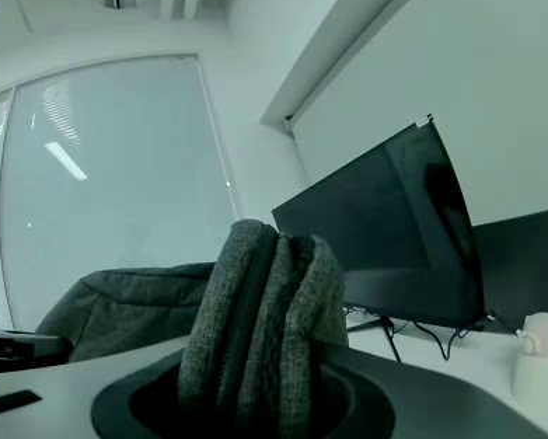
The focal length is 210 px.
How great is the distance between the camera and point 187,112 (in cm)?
98.9

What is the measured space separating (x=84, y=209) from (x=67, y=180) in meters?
0.171

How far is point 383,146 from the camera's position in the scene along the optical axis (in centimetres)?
36.2

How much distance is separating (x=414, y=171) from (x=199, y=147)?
93.0cm

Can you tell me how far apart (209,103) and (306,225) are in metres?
0.886

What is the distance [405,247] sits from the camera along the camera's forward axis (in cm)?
37.4

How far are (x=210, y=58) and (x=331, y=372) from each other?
1.515 meters

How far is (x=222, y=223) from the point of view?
0.959 m

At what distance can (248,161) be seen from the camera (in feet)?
3.430

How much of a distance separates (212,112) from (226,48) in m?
0.548

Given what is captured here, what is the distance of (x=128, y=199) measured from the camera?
0.794m

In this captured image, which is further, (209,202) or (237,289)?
(209,202)

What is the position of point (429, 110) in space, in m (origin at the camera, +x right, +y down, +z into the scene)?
(0.468, -0.327, 0.536)

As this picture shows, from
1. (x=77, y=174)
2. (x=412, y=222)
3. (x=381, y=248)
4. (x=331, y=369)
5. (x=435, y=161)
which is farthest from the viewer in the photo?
(x=77, y=174)

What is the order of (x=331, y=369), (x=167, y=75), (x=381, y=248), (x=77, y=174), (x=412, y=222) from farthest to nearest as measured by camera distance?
(x=167, y=75) → (x=77, y=174) → (x=381, y=248) → (x=412, y=222) → (x=331, y=369)

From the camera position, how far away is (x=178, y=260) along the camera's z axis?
84.4 cm

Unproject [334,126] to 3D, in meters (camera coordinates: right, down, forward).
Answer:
(0.263, -0.398, 0.878)

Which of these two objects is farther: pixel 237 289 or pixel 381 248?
pixel 381 248

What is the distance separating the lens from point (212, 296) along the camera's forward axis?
3.39 inches

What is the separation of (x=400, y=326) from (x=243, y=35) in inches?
62.57

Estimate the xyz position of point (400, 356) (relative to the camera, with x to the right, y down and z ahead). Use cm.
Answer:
(30.0, 31.0, 40.4)

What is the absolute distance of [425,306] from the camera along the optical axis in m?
0.355

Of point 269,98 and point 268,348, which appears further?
point 269,98
